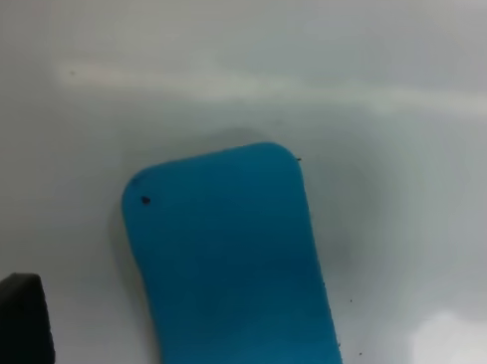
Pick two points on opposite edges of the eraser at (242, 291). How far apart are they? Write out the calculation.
Real size ≈ 5.0 cm
Endpoints: (150, 312), (321, 275)
Apparent size = √((321 − 150)² + (312 − 275)²) = 175 px
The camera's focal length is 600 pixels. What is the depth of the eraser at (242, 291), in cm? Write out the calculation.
Depth = focal length × real size ÷ apparent size = 600 × 5.0 ÷ 175 = 17.1 cm
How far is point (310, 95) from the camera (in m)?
0.178
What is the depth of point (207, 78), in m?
0.175
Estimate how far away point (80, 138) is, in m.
0.171
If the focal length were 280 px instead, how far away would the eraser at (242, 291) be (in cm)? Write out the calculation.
Depth = focal length × real size ÷ apparent size = 280 × 5.0 ÷ 175 = 8.0 cm
